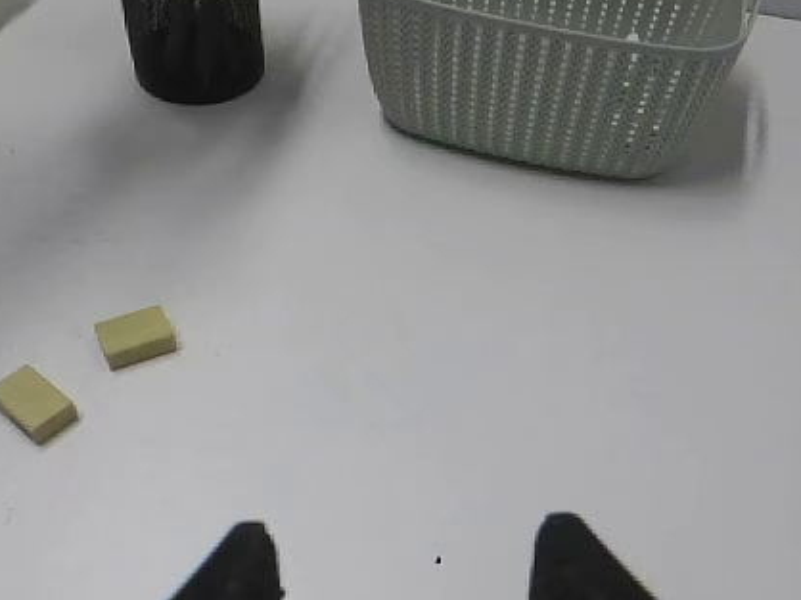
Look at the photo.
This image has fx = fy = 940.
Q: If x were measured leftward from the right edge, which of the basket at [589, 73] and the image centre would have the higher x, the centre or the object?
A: the centre
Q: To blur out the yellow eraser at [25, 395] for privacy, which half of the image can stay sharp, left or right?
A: right
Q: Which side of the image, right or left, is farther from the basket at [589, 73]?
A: left
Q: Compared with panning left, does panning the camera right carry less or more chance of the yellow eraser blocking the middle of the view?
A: less
